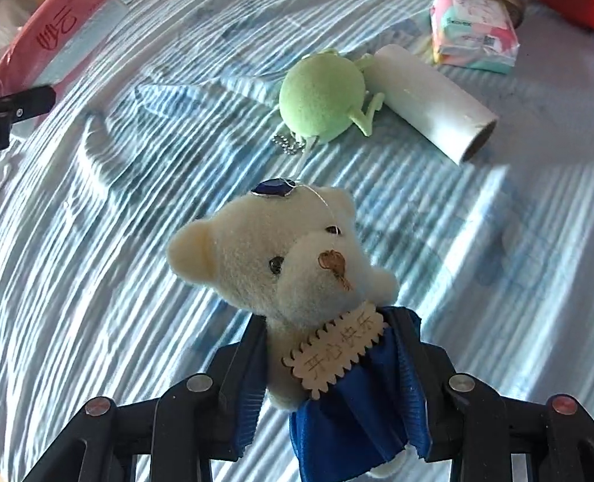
**Question:** So how far away from us is the cream bear at (x=293, y=280) in this picture, in metres?
**Answer:** 0.092 meters, roughly.

**Question:** how far away is the spot at (x=310, y=403) from the camera in this shot
Report lengths in metres.
**Answer:** I'd estimate 0.090 meters.

**Question:** Give me the range from the camera to the spot at (x=355, y=283). Report lengths in metres.
**Answer:** Roughly 0.095 meters.

**Question:** I'm trying to tell which is farther from the camera, the spot at (x=283, y=338) or the spot at (x=455, y=391).
**Answer:** The more distant is the spot at (x=283, y=338).

**Question:** What is the distance between the spot at (x=563, y=409) and the spot at (x=283, y=338), measured point to point, in metres?
**Answer:** Close to 0.075 meters.

**Question:** I'd like to know the distance between the cream bear at (x=293, y=280) and the spot at (x=322, y=246). Report lengths in metres.
**Answer:** Looks like 0.012 meters.

